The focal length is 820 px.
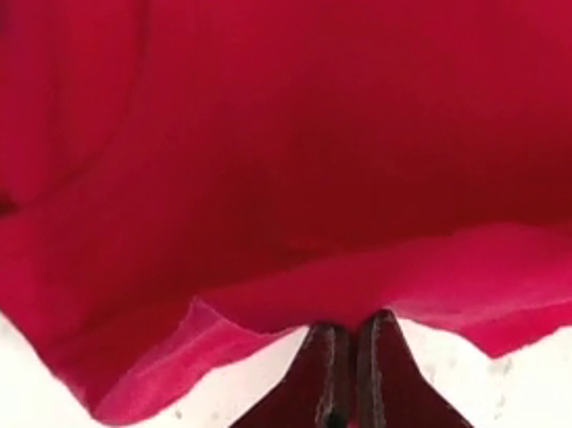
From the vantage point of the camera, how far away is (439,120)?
31.8cm

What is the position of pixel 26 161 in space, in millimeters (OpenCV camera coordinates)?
(-94, -19, 310)

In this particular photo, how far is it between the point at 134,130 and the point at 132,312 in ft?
0.232

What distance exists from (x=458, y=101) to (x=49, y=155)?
6.12 inches

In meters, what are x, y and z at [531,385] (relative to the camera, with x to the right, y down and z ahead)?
(0.109, 0.076, 0.355)

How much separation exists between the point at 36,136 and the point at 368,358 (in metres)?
0.224

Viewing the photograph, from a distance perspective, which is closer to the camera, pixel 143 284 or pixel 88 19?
pixel 88 19

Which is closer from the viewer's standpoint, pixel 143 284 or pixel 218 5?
pixel 218 5

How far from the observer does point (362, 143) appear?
31.9 cm

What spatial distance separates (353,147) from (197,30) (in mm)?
73

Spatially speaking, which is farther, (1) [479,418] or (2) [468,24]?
(1) [479,418]

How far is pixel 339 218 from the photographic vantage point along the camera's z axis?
328 millimetres

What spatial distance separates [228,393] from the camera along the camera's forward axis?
0.346 m

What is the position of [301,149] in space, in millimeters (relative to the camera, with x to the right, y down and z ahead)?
(7, -25, 319)

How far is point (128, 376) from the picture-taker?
0.305 metres

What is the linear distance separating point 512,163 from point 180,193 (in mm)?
132

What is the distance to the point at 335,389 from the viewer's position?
0.104 m

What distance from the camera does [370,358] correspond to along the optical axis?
0.114 meters

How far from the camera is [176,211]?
31.7 cm

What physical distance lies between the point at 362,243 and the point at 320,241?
0.017 m

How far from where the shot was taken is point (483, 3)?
1.009 ft

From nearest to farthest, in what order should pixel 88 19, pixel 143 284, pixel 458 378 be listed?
pixel 88 19 < pixel 143 284 < pixel 458 378

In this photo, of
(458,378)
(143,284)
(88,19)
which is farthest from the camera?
(458,378)
